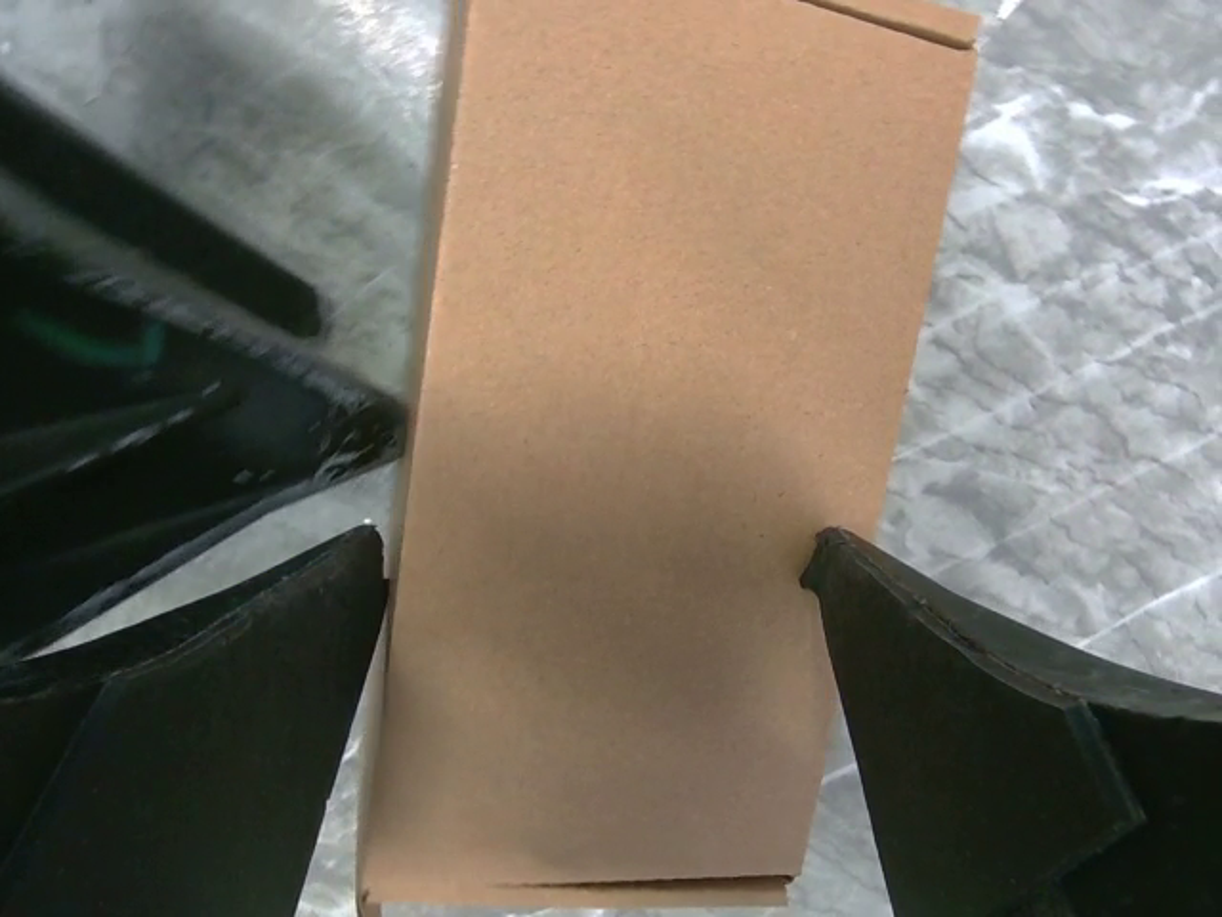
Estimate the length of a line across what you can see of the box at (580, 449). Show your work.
Physical size ~ 9.1 cm
Edges: (414, 430), (885, 484)
Apparent size = sqrt((885 - 414)**2 + (484 - 430)**2) = 474 px
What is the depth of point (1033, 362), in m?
0.201
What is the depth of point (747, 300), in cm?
13.6
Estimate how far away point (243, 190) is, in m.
0.178
